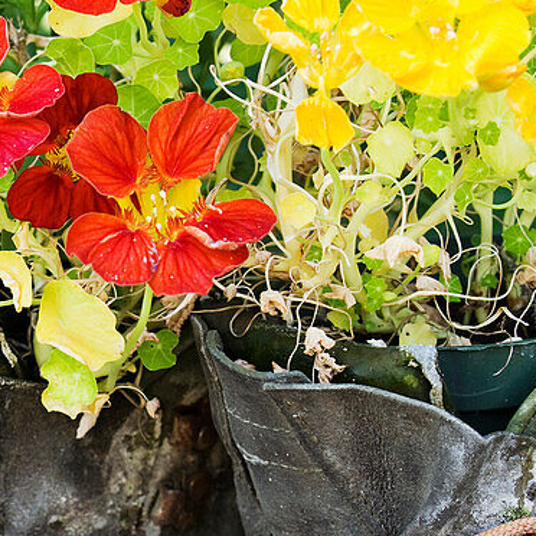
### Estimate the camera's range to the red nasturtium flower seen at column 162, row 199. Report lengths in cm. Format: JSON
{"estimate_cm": 59.4}

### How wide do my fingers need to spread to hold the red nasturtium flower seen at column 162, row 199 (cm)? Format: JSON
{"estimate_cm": 5.2}

